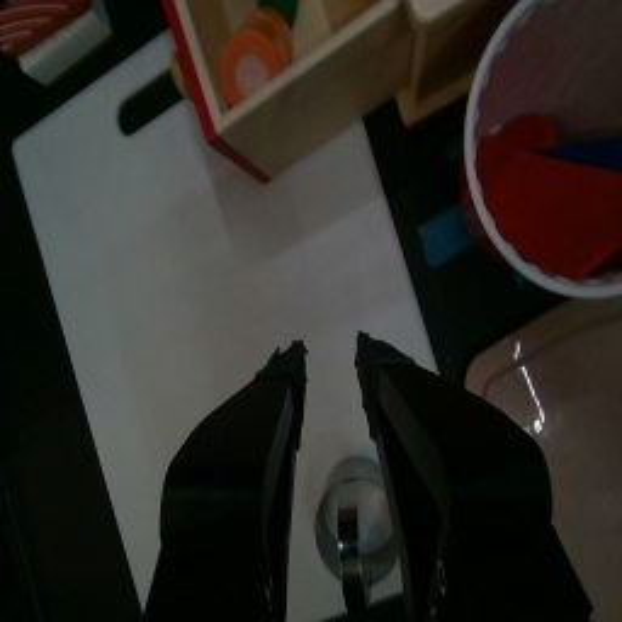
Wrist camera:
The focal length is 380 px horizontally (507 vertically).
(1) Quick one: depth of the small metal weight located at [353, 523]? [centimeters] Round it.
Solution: 22 centimeters, roughly.
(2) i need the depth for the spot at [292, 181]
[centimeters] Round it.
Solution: Its depth is about 28 centimeters.
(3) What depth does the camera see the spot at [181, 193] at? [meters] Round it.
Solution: Its depth is about 0.30 meters.
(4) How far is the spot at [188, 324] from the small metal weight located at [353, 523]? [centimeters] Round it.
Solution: About 17 centimeters apart.
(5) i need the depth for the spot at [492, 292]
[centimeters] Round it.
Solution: Looks like 26 centimeters.
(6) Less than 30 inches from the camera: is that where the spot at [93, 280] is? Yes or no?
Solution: Yes
